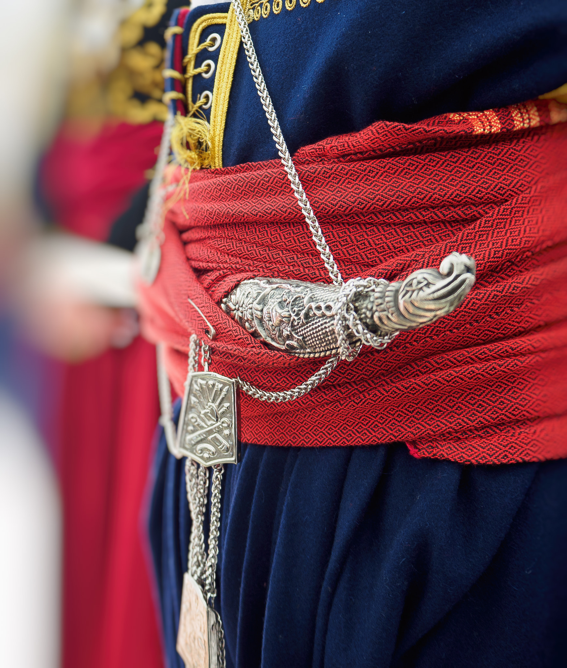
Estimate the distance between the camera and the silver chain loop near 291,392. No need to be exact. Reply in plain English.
Roughly 43 cm from the viewpoint.
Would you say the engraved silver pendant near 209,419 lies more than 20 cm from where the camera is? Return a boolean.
True
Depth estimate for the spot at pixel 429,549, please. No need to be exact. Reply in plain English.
Maybe 41 cm.
